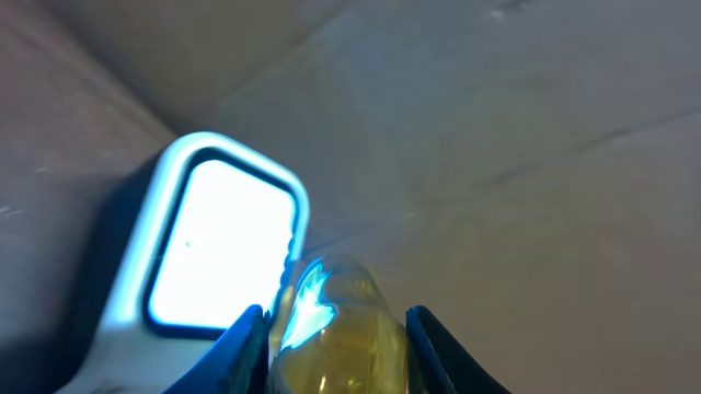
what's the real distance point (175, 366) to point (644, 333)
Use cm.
approximately 38cm
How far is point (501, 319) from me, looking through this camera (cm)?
approximately 34cm
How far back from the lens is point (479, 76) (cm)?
approximately 20cm
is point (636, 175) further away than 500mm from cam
nope
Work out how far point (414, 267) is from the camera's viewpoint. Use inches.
approximately 13in
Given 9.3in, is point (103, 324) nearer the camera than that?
yep
